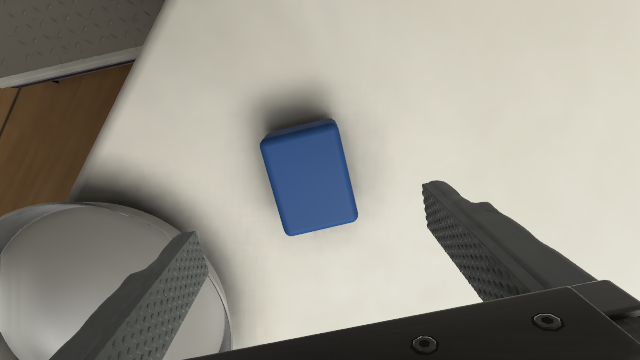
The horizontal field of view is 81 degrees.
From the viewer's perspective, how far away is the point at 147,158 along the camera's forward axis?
1.034 ft

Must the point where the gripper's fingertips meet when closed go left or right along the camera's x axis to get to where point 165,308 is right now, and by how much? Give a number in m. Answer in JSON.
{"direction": "left", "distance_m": 0.054}

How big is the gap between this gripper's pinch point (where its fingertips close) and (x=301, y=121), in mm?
144

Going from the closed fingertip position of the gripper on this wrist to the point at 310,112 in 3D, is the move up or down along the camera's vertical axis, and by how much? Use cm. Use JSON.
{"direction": "up", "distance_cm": 7.9}

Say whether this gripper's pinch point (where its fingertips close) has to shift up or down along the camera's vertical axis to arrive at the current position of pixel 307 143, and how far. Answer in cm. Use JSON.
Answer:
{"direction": "up", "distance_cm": 5.1}

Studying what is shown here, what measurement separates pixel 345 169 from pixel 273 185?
0.055m

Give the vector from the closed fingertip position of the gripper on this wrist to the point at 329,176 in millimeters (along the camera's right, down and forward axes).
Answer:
(11, -27, 95)

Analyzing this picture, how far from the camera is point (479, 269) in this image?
11.9 cm

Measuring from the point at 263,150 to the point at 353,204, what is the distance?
7.9cm

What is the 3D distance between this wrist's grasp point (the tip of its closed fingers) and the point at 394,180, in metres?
0.156

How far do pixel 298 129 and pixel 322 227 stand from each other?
7.7 cm

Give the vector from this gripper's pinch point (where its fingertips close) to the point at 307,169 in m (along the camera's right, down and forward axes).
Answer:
(-0.006, -0.032, 0.094)

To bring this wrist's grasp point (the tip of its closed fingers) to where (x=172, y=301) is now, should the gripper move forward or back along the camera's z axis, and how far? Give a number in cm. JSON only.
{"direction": "back", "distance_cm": 3.8}

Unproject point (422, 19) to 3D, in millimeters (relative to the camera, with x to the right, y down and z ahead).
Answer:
(79, -123, 288)

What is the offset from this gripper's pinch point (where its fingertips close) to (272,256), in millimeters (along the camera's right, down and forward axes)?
(-39, 45, 156)

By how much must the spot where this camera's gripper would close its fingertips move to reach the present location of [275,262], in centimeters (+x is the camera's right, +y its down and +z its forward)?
(-3.7, 5.1, 15.8)

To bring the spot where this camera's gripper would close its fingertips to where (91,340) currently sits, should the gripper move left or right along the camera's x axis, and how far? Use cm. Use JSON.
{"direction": "left", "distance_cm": 6.1}

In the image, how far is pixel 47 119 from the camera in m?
1.035

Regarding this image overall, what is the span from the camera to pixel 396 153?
1.037 ft

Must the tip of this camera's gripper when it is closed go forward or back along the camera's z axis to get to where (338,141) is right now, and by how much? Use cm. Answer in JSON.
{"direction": "forward", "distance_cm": 9.0}
